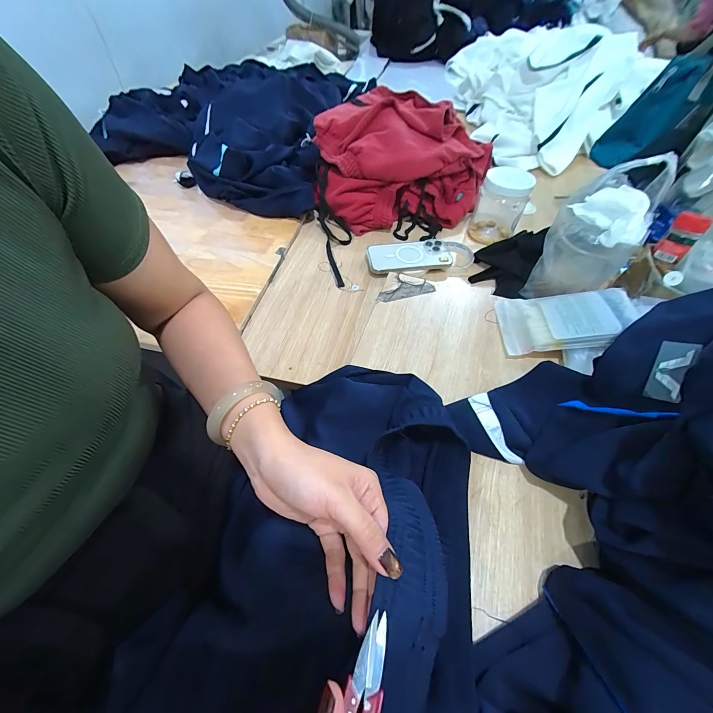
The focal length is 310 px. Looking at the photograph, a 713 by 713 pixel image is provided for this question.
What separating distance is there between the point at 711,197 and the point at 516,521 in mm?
658

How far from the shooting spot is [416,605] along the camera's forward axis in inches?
7.59

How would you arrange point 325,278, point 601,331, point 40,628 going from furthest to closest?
point 325,278, point 601,331, point 40,628

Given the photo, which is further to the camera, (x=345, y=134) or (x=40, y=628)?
(x=345, y=134)

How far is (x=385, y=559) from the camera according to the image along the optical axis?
20.4cm

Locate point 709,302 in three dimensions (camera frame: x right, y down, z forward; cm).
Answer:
(35.0, -5.4, 30.7)

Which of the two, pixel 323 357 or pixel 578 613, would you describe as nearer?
pixel 578 613

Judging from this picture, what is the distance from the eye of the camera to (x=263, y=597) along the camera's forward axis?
0.276 metres

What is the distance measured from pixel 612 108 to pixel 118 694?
147.5 centimetres

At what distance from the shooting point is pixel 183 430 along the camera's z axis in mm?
367

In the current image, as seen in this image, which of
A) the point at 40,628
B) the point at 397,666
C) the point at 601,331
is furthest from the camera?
the point at 601,331

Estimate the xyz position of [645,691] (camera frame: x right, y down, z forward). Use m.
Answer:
(0.183, 0.212, 0.196)

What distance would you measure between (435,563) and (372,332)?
1.027 ft

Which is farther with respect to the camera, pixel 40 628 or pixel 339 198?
pixel 339 198

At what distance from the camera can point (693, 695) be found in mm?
181

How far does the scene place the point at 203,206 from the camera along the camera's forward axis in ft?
2.507

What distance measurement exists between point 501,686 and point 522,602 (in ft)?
0.229

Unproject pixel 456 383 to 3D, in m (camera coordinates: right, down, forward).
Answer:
(0.138, 0.037, 0.425)

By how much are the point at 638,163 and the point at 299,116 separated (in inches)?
29.37

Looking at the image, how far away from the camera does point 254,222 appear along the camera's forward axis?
69.1cm

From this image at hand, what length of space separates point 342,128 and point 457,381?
600 mm

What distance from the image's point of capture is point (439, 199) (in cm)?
69.3

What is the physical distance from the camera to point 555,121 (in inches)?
33.51
